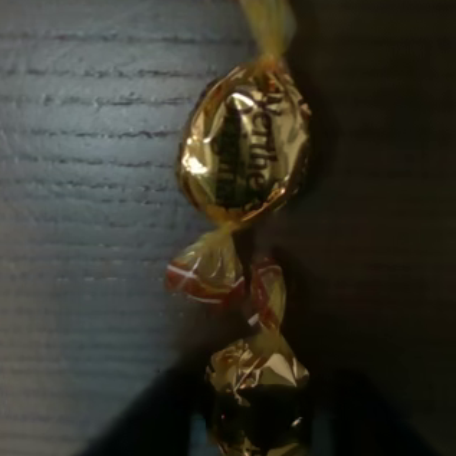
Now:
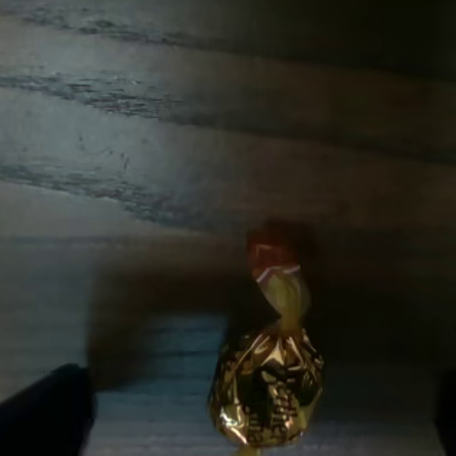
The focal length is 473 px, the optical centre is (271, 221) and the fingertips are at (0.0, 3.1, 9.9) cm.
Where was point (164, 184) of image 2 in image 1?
out of view
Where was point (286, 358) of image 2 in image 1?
[266, 90]
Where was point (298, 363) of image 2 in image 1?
[279, 92]
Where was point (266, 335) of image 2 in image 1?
[244, 68]
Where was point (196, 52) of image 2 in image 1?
out of view
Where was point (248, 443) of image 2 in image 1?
[216, 201]
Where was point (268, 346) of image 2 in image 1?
[245, 74]
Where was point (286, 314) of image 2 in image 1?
[266, 39]
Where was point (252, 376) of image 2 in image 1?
[223, 101]
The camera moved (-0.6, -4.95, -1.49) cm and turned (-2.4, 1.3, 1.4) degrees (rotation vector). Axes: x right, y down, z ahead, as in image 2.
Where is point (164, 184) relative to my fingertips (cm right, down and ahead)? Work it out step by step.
Same point in image 1: out of view, so can't triangulate
Estimated depth ≈ 9.3 cm
Right of the camera = (x − centre x) × depth / focal length = (164 − 271) × 9.3 / 473 = -2.1 cm
Down from the camera = (y − centre y) × depth / focal length = (184 − 221) × 9.3 / 473 = -0.7 cm
From the fingertips = (right, down, depth) − fingertips = (-2.1, -0.7, 9.3) − (0.0, 3.1, 9.9) = (-2.1, -3.8, -0.6) cm
Between the fingers? no
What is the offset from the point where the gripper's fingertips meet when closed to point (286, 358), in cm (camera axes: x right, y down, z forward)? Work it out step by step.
Same point in image 1: (266, 90)
Lens distortion: small
Without the rotation = (266, 90) rotated by (2.4, -1.3, -1.4) degrees = (252, 69)
Disparity in y = 69 − 358 = -289 px
Pixels from centre = 69 − 221 = -152 px
Depth = (focal length × move down − pixels from centre × move ahead) / disparity = (473 × (-4.95) − (-152) × (-1.49)) / (-289) = (-2341.35 − 226.48) / (-289) = -2567.83 / (-289) = 8.9 cm
Right of the camera = (x − centre x) × depth / focal length = (286 − 271) × 8.9 / 473 = 0.3 cm
Down from the camera = (y − centre y) × depth / focal length = (358 − 221) × 8.9 / 473 = 2.6 cm
From the fingertips = (right, down, depth) − fingertips = (0.3, 2.6, 8.9) − (0.0, 3.1, 9.9) = (0.3, -0.5, -1.0) cm
Between the fingers? yes
